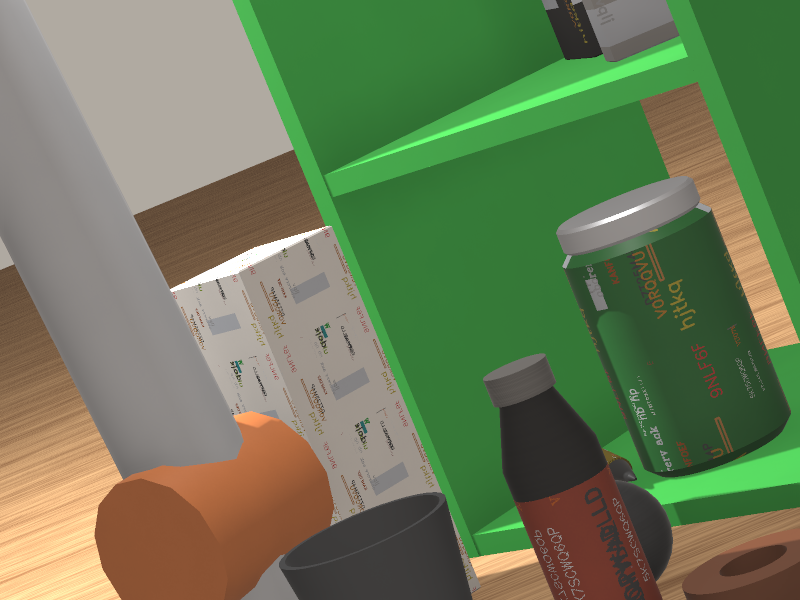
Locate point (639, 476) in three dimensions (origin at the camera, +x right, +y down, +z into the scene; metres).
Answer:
(0.131, 0.097, 1.424)

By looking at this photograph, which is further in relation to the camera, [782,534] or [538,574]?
[538,574]

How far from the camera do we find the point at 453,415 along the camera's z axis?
4.772 ft

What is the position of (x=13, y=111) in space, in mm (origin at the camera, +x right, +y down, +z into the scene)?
(-186, -91, 1254)

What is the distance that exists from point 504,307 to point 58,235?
33.0cm

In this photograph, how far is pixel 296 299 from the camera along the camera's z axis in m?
1.331

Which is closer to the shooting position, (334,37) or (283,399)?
(283,399)

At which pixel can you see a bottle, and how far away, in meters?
(565, 490), 1.141 meters

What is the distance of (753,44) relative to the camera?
4.074ft

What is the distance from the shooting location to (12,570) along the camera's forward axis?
2.006 m

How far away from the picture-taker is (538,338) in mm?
1512

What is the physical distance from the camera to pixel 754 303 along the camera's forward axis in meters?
1.852

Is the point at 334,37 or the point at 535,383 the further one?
the point at 334,37

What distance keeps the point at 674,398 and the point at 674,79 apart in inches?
7.98

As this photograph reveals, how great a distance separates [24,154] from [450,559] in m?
0.290

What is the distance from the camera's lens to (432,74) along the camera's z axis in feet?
4.894

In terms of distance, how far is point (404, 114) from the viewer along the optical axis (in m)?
1.471

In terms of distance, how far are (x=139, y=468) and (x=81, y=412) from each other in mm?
1526
